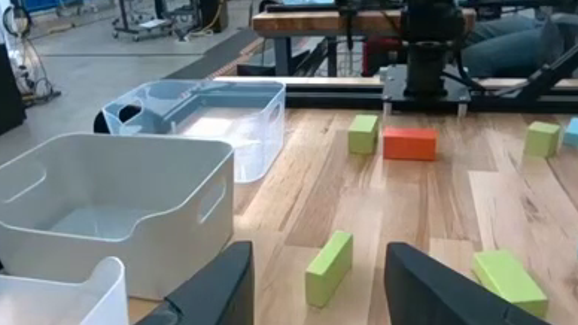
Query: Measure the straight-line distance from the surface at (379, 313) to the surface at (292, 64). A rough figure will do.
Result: 1.82 metres
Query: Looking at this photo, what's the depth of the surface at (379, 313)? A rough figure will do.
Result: 0.33 metres
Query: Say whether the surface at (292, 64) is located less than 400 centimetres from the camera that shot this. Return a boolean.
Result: true
